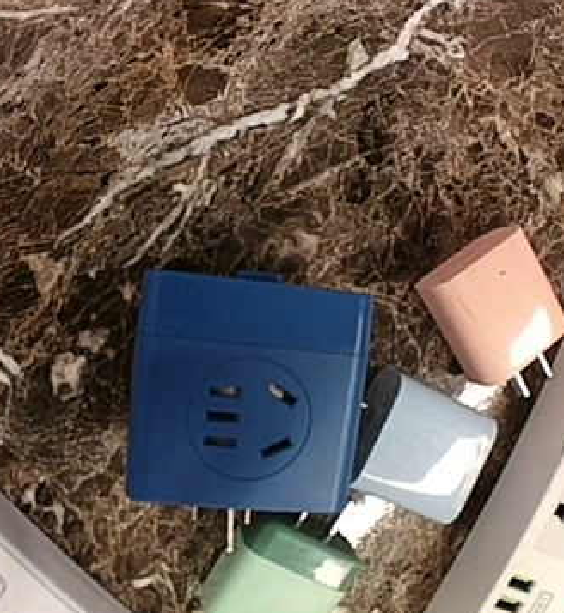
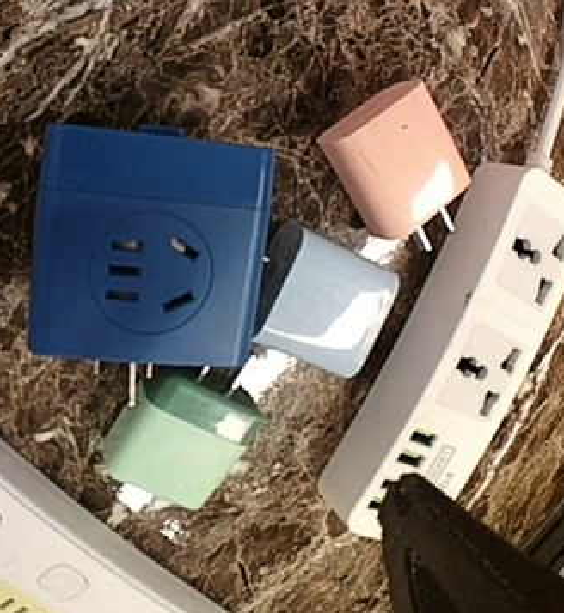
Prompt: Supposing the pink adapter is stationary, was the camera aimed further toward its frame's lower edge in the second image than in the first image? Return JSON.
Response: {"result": "yes"}

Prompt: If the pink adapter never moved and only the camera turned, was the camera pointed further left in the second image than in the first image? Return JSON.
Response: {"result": "no"}

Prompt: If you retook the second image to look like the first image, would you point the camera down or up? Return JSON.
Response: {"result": "up"}

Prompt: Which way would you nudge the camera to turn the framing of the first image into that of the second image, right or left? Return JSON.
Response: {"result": "right"}

